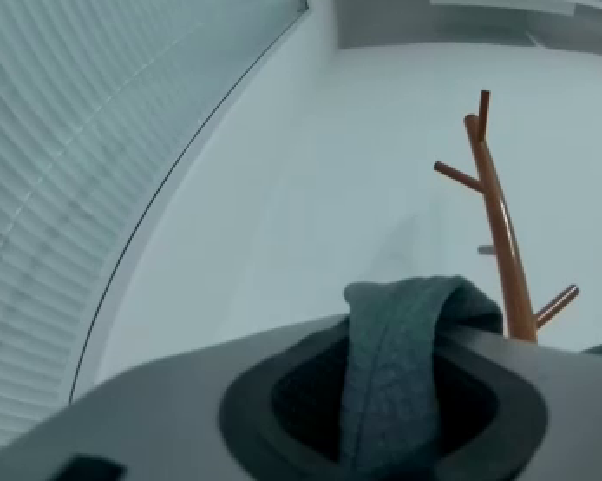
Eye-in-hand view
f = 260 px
Estimate the camera's range to pixel (x=503, y=252). (Unit: mm) Leave out the unit.
262
Quick one: depth of pixel (x=425, y=18)? (Unit: mm) Leave out the unit.
1059
Depth of pixel (x=222, y=136) from the viewer? (Unit: mm) Leave out the unit.
558
does pixel (x=514, y=184) sit closer to the lens than pixel (x=391, y=112) does
yep
How far does the camera sit from pixel (x=157, y=136)? (Unit: mm) Leave out the unit.
447
Determine the distance from pixel (x=157, y=136) to pixel (x=514, y=184). (Unit: mm) Leave out the unit.
804
